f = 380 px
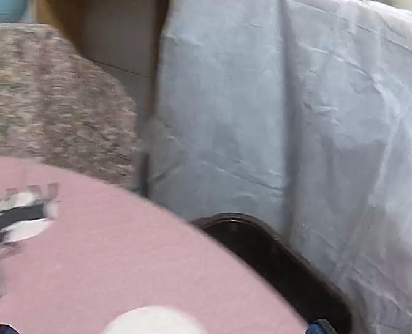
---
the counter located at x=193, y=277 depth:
11 inches.
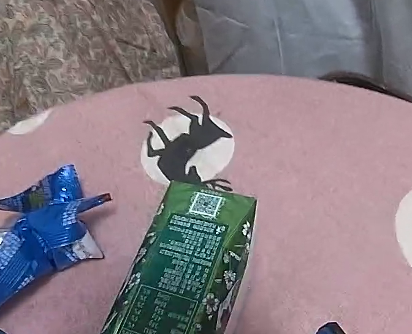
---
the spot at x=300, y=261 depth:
8 inches.
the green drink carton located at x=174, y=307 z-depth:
5 inches.
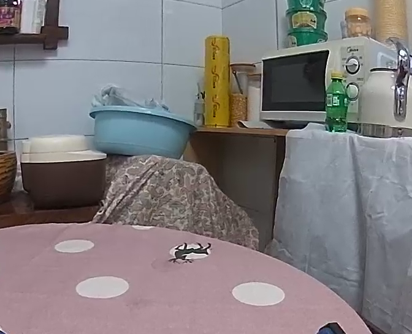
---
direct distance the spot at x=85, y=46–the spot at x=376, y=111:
42 inches.
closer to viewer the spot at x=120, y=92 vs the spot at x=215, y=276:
The spot at x=215, y=276.
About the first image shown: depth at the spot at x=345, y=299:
19 inches.
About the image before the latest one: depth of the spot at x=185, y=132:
11 inches.
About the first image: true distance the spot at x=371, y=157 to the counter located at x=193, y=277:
13 inches.
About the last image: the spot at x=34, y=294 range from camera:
17 inches.
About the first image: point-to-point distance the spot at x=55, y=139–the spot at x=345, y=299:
26 inches.
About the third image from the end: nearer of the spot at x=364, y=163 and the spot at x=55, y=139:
The spot at x=364, y=163.
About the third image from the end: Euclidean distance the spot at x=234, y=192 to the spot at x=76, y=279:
18 inches.
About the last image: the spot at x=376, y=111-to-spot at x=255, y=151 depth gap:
27 inches.
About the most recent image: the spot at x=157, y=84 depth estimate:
60 inches.
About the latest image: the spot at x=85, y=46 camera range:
53 inches.
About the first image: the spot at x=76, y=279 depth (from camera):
10 inches.
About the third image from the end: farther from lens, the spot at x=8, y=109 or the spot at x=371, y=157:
The spot at x=8, y=109.
